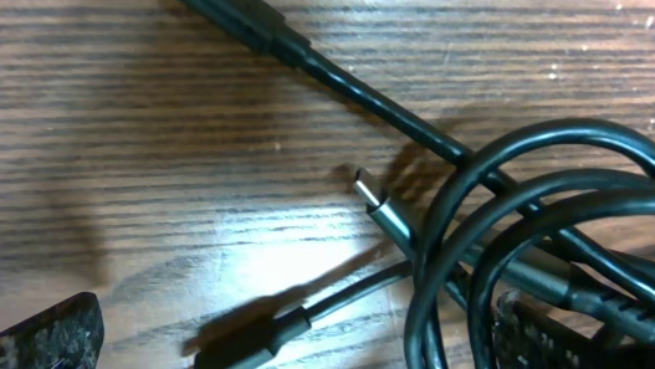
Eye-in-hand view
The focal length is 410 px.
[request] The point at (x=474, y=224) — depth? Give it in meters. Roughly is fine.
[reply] About 0.09m
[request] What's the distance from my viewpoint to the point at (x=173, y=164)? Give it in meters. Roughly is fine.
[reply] About 0.09m
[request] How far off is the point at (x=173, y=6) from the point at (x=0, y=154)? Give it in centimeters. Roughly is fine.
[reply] About 5cm
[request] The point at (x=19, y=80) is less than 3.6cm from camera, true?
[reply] Nope
